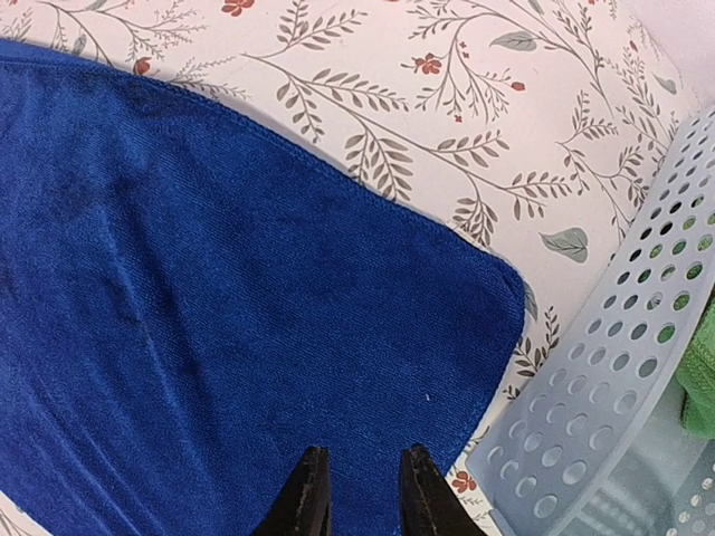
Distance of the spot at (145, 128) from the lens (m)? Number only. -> 0.156
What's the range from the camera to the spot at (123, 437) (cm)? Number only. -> 15.1
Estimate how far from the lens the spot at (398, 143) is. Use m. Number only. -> 0.170
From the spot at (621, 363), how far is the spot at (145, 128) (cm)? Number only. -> 23.2
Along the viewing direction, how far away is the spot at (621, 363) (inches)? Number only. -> 4.7
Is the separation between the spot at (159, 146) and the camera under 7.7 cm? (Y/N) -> N.
